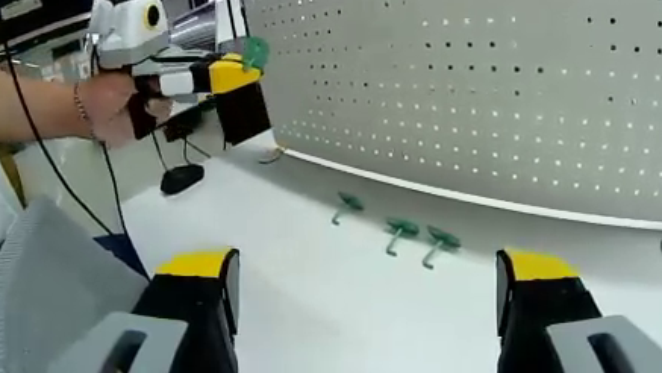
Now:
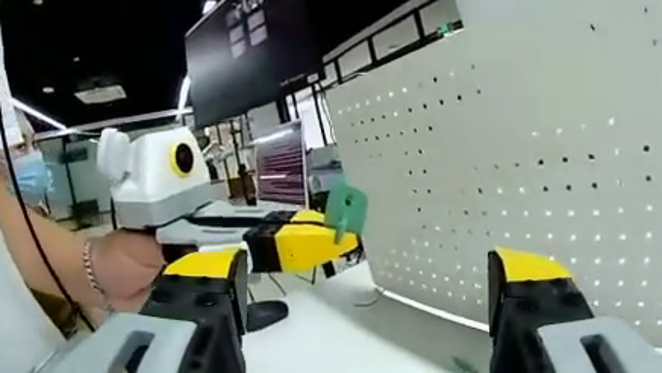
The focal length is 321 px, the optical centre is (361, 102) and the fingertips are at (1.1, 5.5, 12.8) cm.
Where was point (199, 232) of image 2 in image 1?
[159, 67]
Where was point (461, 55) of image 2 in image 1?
out of view
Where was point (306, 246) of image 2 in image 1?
[228, 74]
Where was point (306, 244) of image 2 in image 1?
[228, 73]
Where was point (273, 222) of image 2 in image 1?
[208, 59]
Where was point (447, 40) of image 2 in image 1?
out of view
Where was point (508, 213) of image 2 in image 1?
[407, 84]
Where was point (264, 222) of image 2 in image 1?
[203, 59]
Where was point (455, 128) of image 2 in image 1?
[364, 6]
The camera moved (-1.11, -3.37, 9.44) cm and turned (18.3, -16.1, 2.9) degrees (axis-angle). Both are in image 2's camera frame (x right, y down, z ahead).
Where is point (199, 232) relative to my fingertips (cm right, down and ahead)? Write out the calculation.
Same point in image 1: (159, 67)
Lens distortion: too large to triangulate
Depth ≈ 17.5 cm
Right of the camera ≈ -10.5 cm
Down from the camera ≈ 8.3 cm
Offset = (right, down, depth) - fingertips = (-10.5, 8.3, 17.5) - (1.1, 5.5, 12.8) = (-11.6, 2.8, 4.7) cm
Would the fingertips close on that exact spot? no
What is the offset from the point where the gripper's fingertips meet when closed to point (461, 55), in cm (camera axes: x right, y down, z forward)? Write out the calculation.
Same point in image 1: out of view, so can't triangulate
Depth ≈ 31.7 cm
Right of the camera ≈ 10.2 cm
Down from the camera ≈ -4.9 cm
Offset = (right, down, depth) - fingertips = (10.2, -4.9, 31.7) - (1.1, 5.5, 12.8) = (9.1, -10.4, 18.9) cm
Would the fingertips close on that exact spot? no
